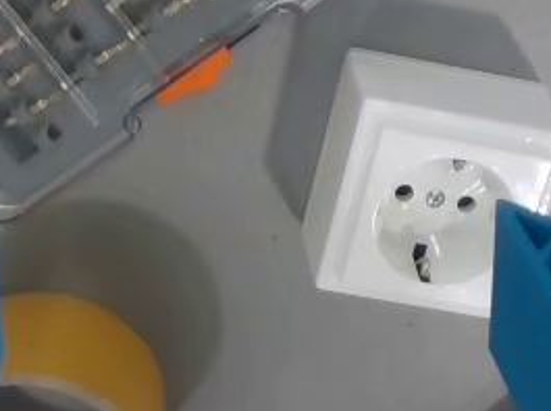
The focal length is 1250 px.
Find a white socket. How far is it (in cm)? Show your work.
Pixel: (429, 142)
Opposite edges: (414, 304), (459, 69)
Size in pixels = sqrt((459 - 414)^2 + (304 - 69)^2) = 239 px
Real size: about 7.2 cm
Distance from the camera = focal length * real size / size in pixels = 1250 * 7.2 / 239 = 37.7 cm
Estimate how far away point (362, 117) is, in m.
0.347
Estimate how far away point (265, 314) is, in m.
0.427
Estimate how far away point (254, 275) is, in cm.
42.0
